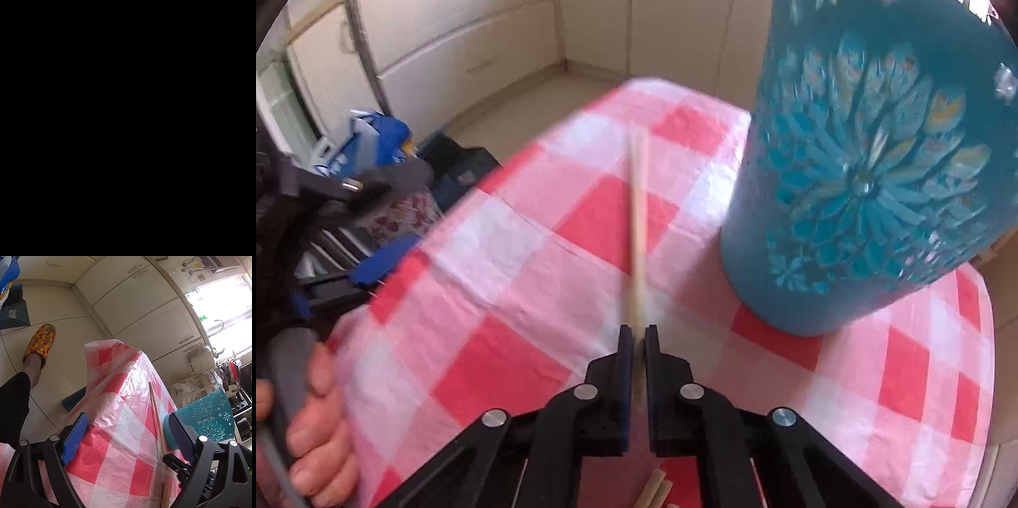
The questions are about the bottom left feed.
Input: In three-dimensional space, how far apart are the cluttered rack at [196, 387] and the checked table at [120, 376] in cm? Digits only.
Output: 79.1
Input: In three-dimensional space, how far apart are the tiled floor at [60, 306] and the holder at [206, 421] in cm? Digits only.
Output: 107.3
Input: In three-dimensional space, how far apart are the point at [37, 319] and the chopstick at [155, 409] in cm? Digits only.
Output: 78.7
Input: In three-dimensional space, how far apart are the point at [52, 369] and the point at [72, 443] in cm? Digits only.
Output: 56.6
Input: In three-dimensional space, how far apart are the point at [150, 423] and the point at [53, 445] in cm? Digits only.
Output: 17.6
